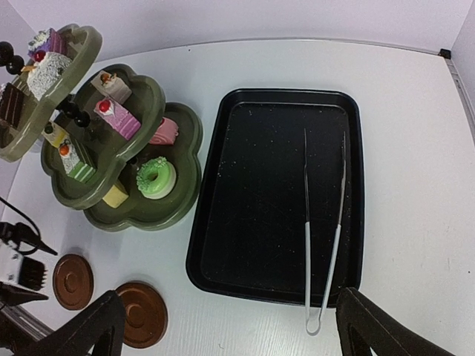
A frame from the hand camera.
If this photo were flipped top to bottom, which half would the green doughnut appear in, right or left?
left

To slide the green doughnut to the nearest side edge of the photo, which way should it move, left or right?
left

